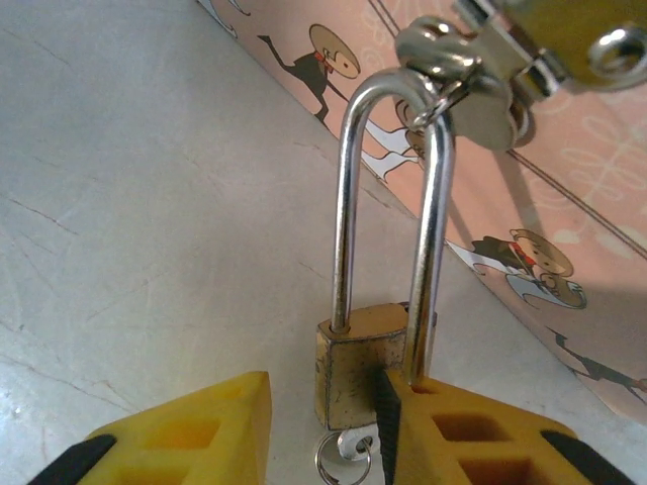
Question: Looking at the image, does the shackle at 402,83 sit to the right of the end effector?
Answer: Yes

Question: pointing at the padlock at 360,341: required horizontal and vertical move
Answer: 0.008 meters to the right, 0.015 meters up

Question: State the up/down offset of the shackle at 402,83 from the gripper's pointing line in the gripper frame.
Answer: 0.068 meters up

